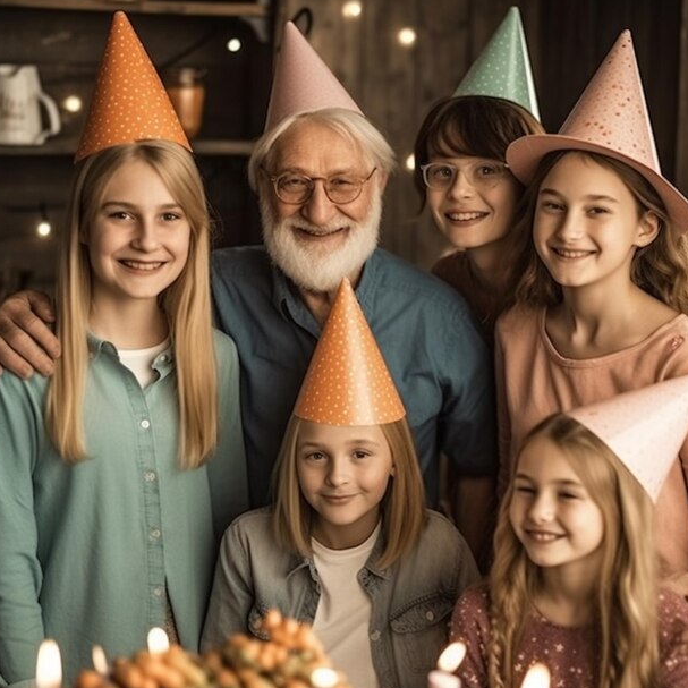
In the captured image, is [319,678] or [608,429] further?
[608,429]

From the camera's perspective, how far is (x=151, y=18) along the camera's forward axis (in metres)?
3.81

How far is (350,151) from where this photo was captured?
233 centimetres

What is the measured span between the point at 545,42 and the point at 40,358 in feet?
7.63

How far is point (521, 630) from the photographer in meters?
1.92

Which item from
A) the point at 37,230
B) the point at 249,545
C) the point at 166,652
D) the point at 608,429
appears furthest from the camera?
the point at 37,230

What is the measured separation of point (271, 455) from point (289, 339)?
0.20 m

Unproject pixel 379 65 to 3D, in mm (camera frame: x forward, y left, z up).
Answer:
(3820, -96, 766)

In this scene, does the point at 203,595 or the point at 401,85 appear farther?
the point at 401,85

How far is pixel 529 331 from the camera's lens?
2251mm

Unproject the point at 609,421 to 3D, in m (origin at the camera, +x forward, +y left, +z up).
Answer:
(1.83, -0.35, -0.10)

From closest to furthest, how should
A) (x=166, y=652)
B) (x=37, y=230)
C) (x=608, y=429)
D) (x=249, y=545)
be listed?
(x=166, y=652) → (x=608, y=429) → (x=249, y=545) → (x=37, y=230)

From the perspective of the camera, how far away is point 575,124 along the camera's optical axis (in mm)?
2125

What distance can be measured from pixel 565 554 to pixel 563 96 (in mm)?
2306

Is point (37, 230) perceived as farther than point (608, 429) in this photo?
Yes

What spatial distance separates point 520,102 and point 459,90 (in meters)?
0.11

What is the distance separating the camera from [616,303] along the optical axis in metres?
2.12

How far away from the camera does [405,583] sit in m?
2.10

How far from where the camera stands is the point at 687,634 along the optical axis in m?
1.83

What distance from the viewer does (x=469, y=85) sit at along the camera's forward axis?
2.49 m

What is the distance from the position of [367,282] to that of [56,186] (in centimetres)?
172

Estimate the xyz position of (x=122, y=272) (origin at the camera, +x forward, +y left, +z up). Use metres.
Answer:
(2.11, 0.33, 0.11)

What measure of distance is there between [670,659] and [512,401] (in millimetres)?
557
